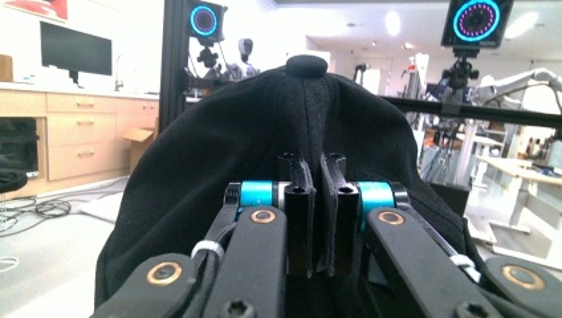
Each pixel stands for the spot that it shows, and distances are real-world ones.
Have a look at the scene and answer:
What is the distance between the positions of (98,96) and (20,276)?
1634 mm

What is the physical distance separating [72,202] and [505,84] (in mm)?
3366

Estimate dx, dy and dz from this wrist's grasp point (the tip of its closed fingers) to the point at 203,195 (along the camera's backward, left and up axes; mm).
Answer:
(-3, 41, -9)

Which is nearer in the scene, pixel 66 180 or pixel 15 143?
pixel 15 143

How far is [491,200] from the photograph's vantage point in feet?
10.099

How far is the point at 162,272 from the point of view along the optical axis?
56 mm

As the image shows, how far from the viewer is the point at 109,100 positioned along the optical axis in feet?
8.358

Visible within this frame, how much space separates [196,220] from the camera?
0.379 ft

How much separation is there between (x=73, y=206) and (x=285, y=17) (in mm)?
4168

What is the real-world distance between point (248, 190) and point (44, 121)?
8.762ft

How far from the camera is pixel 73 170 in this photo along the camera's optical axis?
7.681 ft

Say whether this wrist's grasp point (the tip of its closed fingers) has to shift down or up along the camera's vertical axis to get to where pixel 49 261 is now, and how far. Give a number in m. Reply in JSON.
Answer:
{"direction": "down", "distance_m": 0.509}

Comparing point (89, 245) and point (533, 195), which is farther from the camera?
point (533, 195)

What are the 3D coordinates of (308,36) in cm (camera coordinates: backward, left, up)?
(-501.3, -50.2, 212.3)

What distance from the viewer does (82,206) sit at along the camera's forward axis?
6.761 feet

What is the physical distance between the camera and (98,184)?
2.515 meters

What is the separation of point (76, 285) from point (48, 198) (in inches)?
48.01

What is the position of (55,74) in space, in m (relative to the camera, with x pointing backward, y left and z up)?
(-2.397, 1.892, 0.698)

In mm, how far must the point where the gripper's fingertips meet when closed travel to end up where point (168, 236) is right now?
60

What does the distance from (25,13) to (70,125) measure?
88.9 centimetres

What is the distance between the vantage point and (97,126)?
8.158 feet

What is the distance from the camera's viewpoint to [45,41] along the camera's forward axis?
7.550 ft

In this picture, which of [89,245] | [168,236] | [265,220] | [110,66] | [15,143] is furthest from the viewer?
[110,66]

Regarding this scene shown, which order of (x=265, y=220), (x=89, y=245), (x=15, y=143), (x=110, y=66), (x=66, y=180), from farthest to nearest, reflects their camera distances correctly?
1. (x=110, y=66)
2. (x=66, y=180)
3. (x=15, y=143)
4. (x=89, y=245)
5. (x=265, y=220)

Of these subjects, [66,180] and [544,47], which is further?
[544,47]

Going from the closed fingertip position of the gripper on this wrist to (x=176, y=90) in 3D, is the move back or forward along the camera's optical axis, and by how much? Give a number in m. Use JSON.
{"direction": "forward", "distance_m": 1.048}

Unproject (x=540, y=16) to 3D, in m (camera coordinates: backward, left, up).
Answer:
(-3.859, -3.517, 1.905)
